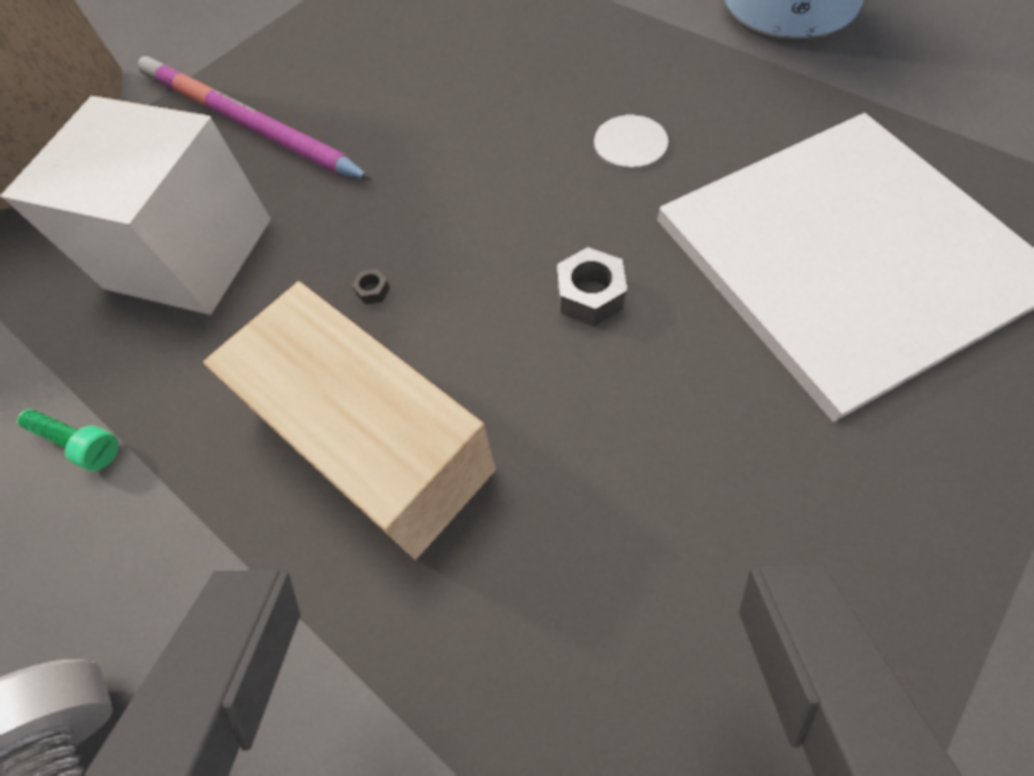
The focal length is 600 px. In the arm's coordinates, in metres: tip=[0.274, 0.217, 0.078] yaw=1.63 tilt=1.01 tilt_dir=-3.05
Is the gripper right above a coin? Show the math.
Coin: at (630, 143)
Where the gripper would land, going straight down: (534, 635)
Gap right in the picture ≈ 0.038 m
Gap up in the picture ≈ 0.163 m
Picture right, in the arm's axes = (cos(yaw), sin(yaw)) = (cos(1.63), sin(1.63)) = (-0.059, 0.998)
Picture up, in the arm's axes = (-sin(yaw), cos(yaw)) = (-0.998, -0.059)
Move = gap right × picture right + gap up × picture up = 0.038 × (-0.059, 0.998) + 0.163 × (-0.998, -0.059) = (-0.165, 0.028) m
Target = tip + move = (0.274, 0.217) + (-0.165, 0.028) = (0.109, 0.245) m
Distance to move = √((-0.165)² + 0.028²) = 0.167 m
Lined up (within 0.02 m)? 0.167 ≥ 0.02, so no
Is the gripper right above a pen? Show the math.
Pen: at (251, 118)
Where the gripper would land, going straight down: (534, 635)
Gap right in the picture ≈ -0.102 m
Gap up in the picture ≈ 0.181 m
Picture right, in the arm's axes = (cos(yaw), sin(yaw)) = (cos(1.63), sin(1.63)) = (-0.059, 0.998)
Picture up, in the arm's axes = (-sin(yaw), cos(yaw)) = (-0.998, -0.059)
Move = gap right × picture right + gap up × picture up = -0.102 × (-0.059, 0.998) + 0.181 × (-0.998, -0.059) = (-0.175, -0.112) m
Target = tip + move = (0.274, 0.217) + (-0.175, -0.112) = (0.099, 0.105) m
Distance to move = √((-0.175)² + (-0.112)²) = 0.208 m
Lined up (within 0.02 m)? 0.208 ≥ 0.02, so no
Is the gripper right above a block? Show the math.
Block: at (357, 416)
Where the gripper would land, going straight down: (534, 635)
Gap right in the picture ≈ -0.038 m
Gap up in the picture ≈ 0.044 m
Picture right, in the arm's axes = (cos(yaw), sin(yaw)) = (cos(1.63), sin(1.63)) = (-0.059, 0.998)
Picture up, in the arm's axes = (-sin(yaw), cos(yaw)) = (-0.998, -0.059)
Move = gap right × picture right + gap up × picture up = -0.038 × (-0.059, 0.998) + 0.044 × (-0.998, -0.059) = (-0.042, -0.041) m
Target = tip + move = (0.274, 0.217) + (-0.042, -0.041) = (0.232, 0.176) m
Distance to move = √((-0.042)² + (-0.041)²) = 0.059 m
Lined up (within 0.02 m)? 0.059 ≥ 0.02, so no
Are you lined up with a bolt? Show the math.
Bolt: at (78, 443)
Where the gripper would land, going straight down: (534, 635)
Gap right in the picture ≈ -0.121 m
Gap up in the picture ≈ 0.048 m
Picture right, in the arm's axes = (cos(yaw), sin(yaw)) = (cos(1.63), sin(1.63)) = (-0.059, 0.998)
Picture up, in the arm's axes = (-sin(yaw), cos(yaw)) = (-0.998, -0.059)
Move = gap right × picture right + gap up × picture up = -0.121 × (-0.059, 0.998) + 0.048 × (-0.998, -0.059) = (-0.041, -0.124) m
Target = tip + move = (0.274, 0.217) + (-0.041, -0.124) = (0.233, 0.093) m
Distance to move = √((-0.041)² + (-0.124)²) = 0.131 m
Lined up (within 0.02 m)? 0.131 ≥ 0.02, so no
